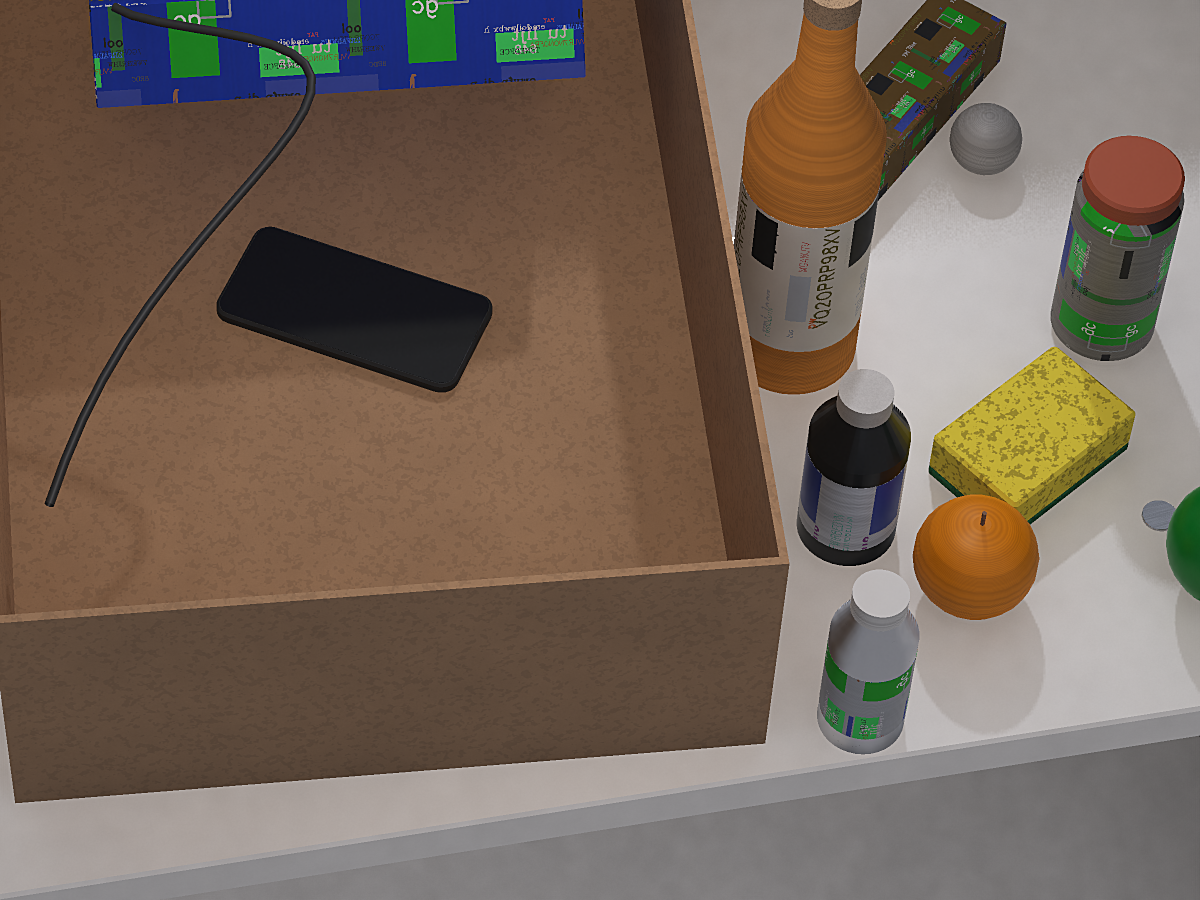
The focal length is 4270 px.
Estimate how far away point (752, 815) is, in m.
3.073
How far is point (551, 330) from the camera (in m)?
2.447
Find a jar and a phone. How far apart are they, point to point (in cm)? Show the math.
Jar: at (1118, 248), depth: about 236.5 cm
Phone: at (355, 309), depth: about 244.0 cm
Gap in the image plane: about 42.8 cm
Depth gap = 244.0 - 236.5 = 7.5 cm
Distance = sqrt(gap in the image plane^2 + depth gap^2) = sqrt(42.8^2 + 7.5^2) = 43.5 cm
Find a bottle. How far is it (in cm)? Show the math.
Location: (869, 665)
Edges: (826, 654), (913, 669)
Span in pixels = sqrt((913 - 826)^2 + (669 - 654)^2) = 88 px
Physical span: about 4.6 cm
Depth = focal length * physical span / span in pixels = 4270 * 4.6 / 88 = 223.2 cm
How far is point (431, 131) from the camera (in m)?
2.531
